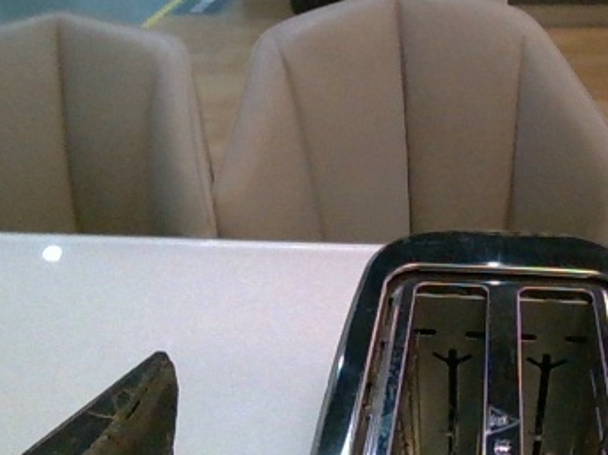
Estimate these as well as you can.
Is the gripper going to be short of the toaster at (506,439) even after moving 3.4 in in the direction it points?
yes
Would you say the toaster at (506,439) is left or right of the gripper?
The answer is right.
